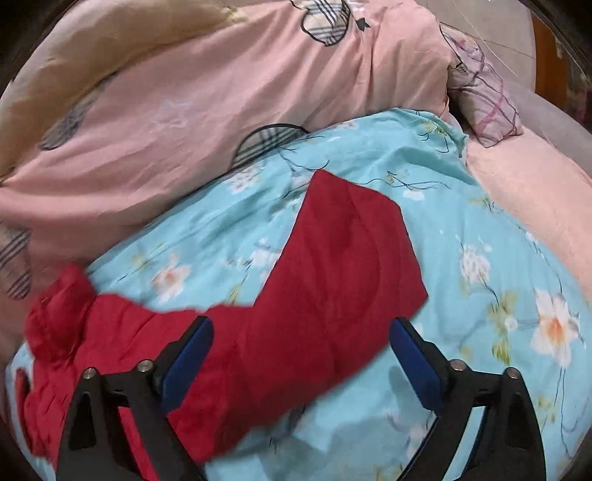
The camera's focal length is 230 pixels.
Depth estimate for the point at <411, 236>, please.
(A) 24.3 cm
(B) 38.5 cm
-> (A) 24.3 cm
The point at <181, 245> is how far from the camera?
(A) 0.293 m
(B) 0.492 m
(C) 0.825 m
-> (A) 0.293 m
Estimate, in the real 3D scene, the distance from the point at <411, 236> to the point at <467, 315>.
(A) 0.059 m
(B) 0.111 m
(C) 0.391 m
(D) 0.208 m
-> (B) 0.111 m
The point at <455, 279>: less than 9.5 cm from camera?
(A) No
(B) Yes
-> (A) No
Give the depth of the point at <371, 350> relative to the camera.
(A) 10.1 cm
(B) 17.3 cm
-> (B) 17.3 cm
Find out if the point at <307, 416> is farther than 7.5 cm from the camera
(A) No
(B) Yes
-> (B) Yes
